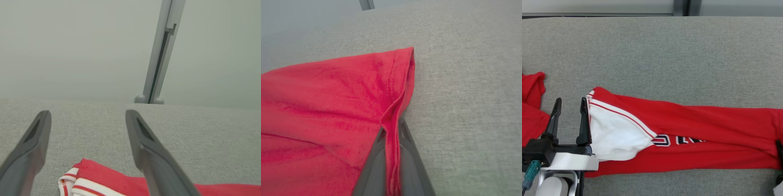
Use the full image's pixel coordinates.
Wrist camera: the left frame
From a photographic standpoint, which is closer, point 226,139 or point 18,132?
point 18,132

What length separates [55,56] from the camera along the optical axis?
0.643 m

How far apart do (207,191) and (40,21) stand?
631 mm

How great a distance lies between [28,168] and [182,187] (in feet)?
0.186

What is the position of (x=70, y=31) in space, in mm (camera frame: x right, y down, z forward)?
(-200, -225, 612)

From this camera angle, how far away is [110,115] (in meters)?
0.359

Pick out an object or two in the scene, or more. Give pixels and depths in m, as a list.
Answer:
- grey post (165, 32): 0.673 m

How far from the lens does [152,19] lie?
64.2cm

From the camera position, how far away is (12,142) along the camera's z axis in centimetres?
24.5

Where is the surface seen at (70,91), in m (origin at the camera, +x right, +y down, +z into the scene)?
(-0.235, -0.027, 0.714)

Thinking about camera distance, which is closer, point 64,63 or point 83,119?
point 83,119

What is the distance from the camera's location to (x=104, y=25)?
624 millimetres

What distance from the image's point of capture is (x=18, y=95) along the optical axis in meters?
0.686

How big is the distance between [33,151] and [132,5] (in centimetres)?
62.6

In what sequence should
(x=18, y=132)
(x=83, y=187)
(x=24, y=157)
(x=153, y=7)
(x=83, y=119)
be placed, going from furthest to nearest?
(x=153, y=7)
(x=83, y=119)
(x=18, y=132)
(x=83, y=187)
(x=24, y=157)

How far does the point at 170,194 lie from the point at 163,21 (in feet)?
2.158

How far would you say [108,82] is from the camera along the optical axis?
28.36 inches

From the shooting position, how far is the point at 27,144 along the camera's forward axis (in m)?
0.074
